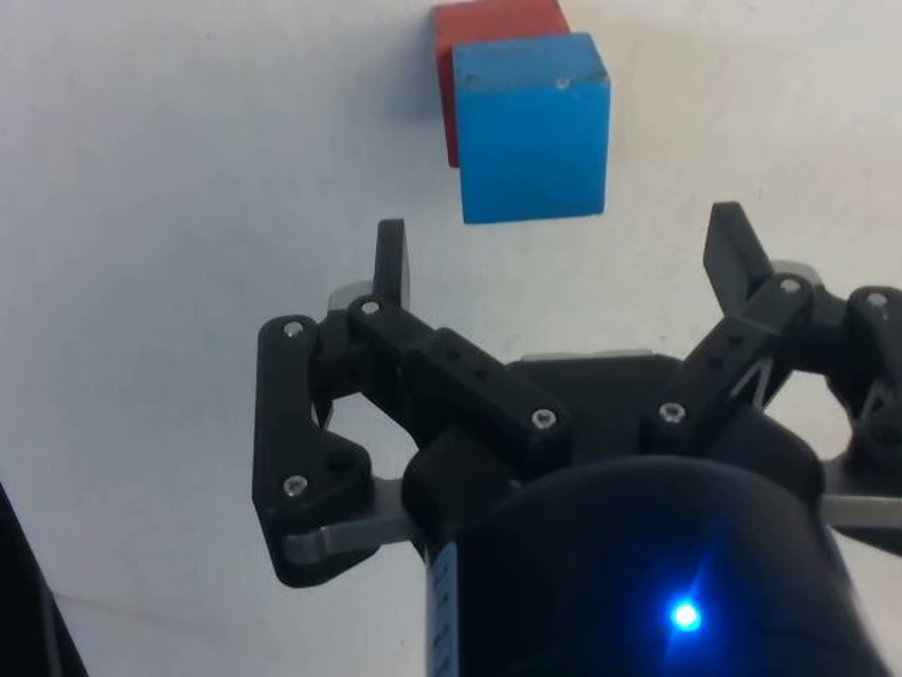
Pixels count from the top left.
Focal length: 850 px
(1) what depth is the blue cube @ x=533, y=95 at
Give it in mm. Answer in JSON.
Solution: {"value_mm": 277}
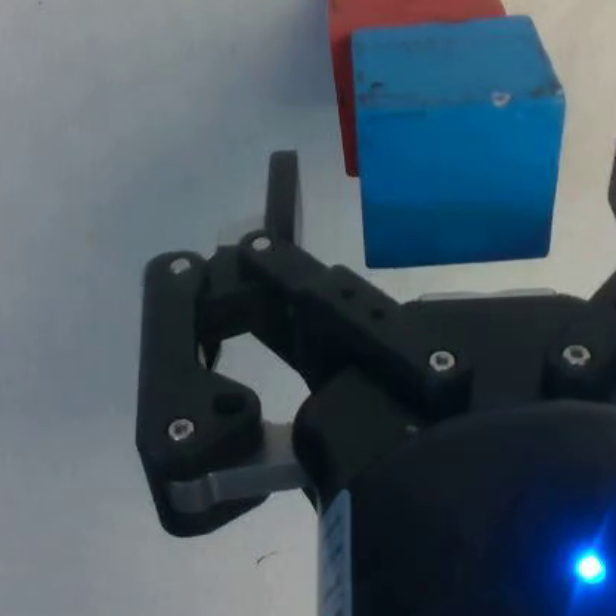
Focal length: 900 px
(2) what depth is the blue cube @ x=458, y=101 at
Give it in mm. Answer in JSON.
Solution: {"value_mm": 216}
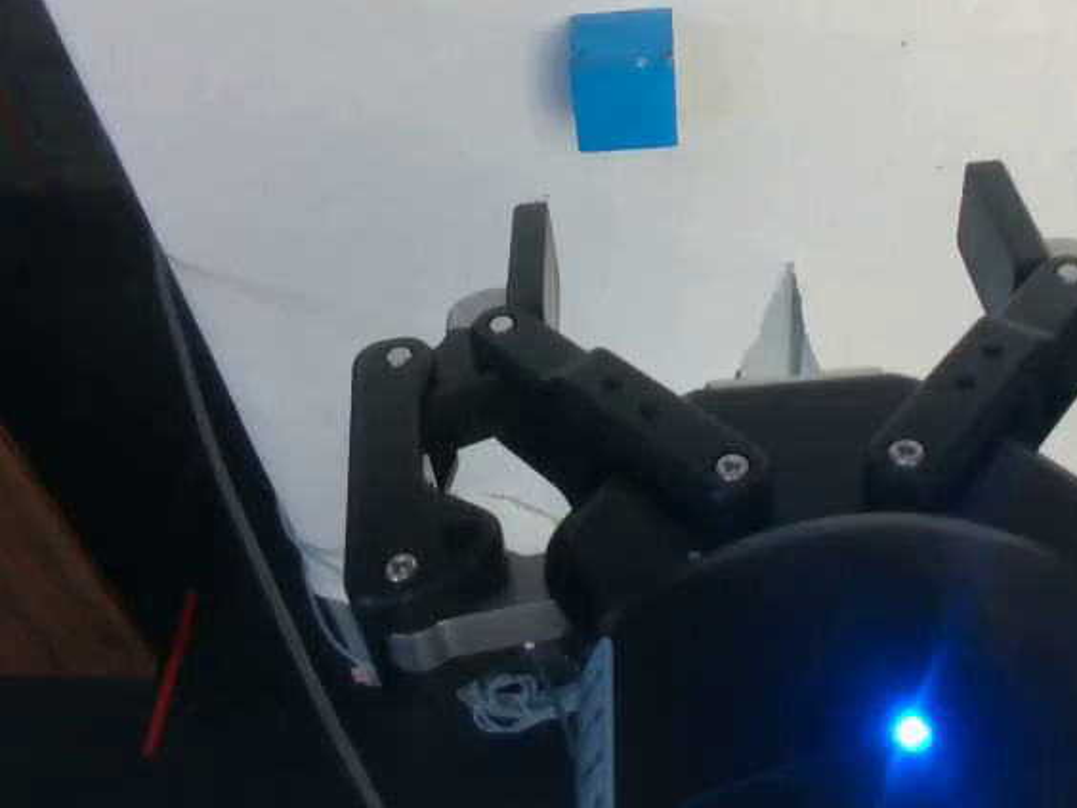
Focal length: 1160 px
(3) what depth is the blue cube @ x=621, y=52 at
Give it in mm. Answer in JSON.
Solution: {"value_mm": 552}
